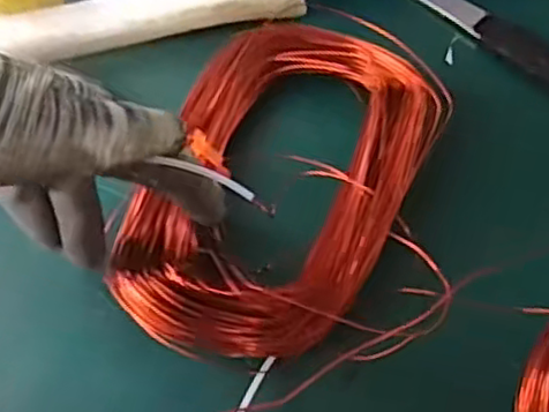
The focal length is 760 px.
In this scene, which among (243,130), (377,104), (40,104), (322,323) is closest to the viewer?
(40,104)

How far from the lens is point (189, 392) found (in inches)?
13.47

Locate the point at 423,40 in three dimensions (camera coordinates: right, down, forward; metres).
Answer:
(0.086, -0.095, 0.433)

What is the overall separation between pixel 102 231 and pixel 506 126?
21.5 cm

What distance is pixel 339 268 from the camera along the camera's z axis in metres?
0.346

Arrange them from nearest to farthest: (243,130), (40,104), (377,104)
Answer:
(40,104) → (377,104) → (243,130)

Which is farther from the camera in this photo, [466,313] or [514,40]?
[514,40]

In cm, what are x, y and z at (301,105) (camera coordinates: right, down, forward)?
(1.6, -5.5, 42.1)

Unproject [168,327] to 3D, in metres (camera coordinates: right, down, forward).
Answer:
(-0.047, 0.055, 0.354)

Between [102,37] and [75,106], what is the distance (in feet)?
0.545

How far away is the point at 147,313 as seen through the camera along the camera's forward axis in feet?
1.173

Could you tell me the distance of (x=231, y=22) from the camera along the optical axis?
43.4 centimetres

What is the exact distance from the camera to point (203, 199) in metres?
0.342

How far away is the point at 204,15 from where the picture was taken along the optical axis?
0.433 metres

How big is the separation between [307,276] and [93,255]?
0.097m

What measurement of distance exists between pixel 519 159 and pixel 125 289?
0.695 ft

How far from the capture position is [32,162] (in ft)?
0.886

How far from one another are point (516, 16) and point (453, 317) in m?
0.196

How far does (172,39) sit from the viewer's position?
0.442 metres

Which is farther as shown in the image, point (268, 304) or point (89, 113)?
point (268, 304)

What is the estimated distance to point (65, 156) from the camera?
275 millimetres

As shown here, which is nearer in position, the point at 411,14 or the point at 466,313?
the point at 466,313
